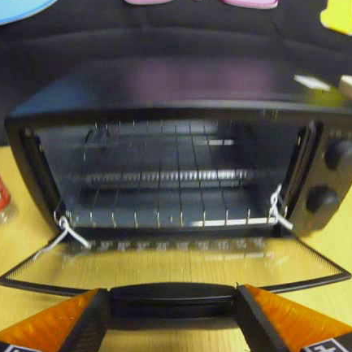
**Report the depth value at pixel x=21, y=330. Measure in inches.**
3.2 in

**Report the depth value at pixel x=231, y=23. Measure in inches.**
19.8 in

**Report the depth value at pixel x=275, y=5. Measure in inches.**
18.9 in

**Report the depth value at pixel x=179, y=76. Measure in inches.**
10.1 in

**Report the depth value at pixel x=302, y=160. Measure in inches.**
9.2 in

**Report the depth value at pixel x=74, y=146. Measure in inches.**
12.2 in

